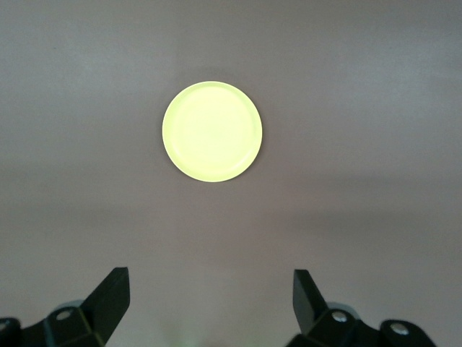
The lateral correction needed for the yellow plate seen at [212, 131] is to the left.
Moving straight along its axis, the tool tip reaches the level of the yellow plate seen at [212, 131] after 0.373 m.
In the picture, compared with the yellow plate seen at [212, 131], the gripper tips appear lower.
